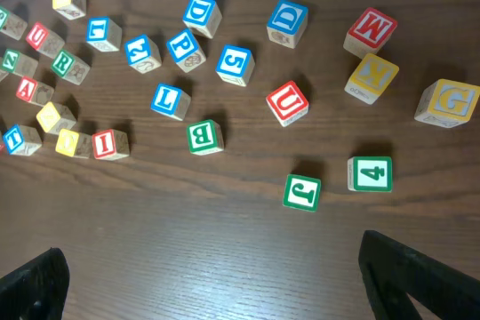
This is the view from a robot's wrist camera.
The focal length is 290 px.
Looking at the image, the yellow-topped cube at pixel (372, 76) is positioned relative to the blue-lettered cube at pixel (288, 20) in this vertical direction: down.
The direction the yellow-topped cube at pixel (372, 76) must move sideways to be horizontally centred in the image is left.
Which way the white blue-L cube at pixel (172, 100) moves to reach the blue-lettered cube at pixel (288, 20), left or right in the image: right.
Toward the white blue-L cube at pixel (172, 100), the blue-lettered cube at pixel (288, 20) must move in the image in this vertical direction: down.
